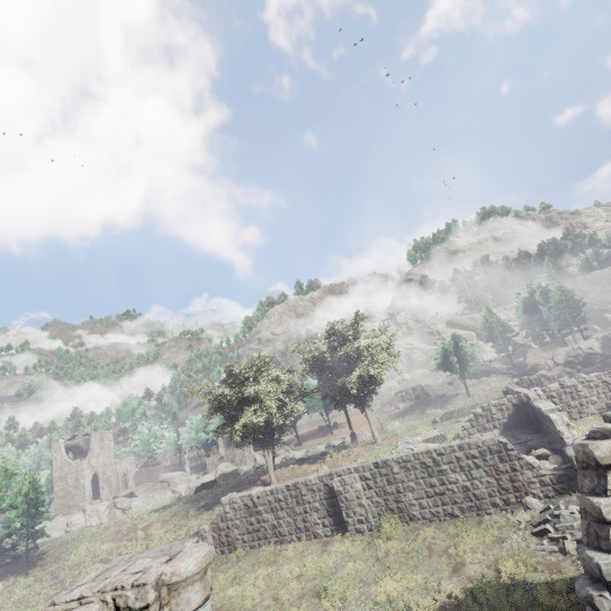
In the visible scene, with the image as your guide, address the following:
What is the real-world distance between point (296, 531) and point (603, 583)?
14.4 metres

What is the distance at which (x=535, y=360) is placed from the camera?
172 ft

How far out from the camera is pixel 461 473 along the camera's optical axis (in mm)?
15871

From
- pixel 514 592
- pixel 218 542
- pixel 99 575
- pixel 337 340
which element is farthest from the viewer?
pixel 337 340

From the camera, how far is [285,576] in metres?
15.4

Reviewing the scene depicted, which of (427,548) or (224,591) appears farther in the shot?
(224,591)

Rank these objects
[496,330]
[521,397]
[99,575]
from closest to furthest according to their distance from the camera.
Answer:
1. [99,575]
2. [521,397]
3. [496,330]

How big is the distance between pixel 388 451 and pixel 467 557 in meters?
13.2

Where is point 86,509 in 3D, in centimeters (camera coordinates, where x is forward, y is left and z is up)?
(4568, 2938, -2751)

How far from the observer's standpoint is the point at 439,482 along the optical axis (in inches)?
635

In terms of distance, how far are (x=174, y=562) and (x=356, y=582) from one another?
1244cm

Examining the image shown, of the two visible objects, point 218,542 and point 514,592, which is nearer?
point 514,592

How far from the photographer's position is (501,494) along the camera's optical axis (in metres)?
15.2

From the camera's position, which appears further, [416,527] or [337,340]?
[337,340]

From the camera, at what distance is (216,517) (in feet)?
65.7

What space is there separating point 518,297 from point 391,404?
3651 cm

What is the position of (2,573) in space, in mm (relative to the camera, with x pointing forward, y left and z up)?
(29689, 26816, -23888)

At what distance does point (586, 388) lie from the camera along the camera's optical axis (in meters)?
22.4

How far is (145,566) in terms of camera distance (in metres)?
4.16

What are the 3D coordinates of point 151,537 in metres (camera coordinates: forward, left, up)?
(26.21, 11.81, -17.87)

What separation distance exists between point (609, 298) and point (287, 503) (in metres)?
93.9

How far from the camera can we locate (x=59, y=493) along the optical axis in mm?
50223

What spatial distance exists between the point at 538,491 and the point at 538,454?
302 centimetres
